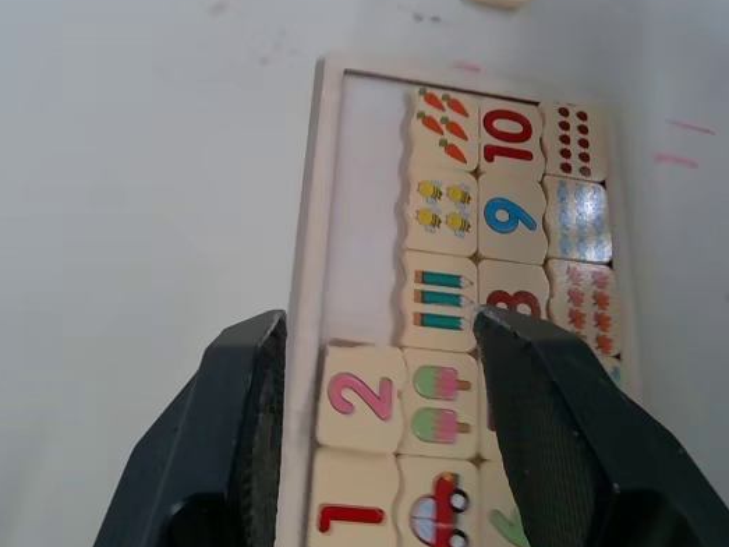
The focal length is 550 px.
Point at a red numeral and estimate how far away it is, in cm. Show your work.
Pixel: (328, 512)
Endpoints: (318, 519), (384, 519)
Size in the image = 384 − 318 = 66 px
Actual size ≈ 2.1 cm
Distance = focal length × actual size / size in the image = 550 × 2.1 / 66 = 17.5 cm
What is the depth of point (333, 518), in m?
0.17
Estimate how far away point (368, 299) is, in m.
0.20
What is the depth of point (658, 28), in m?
0.26
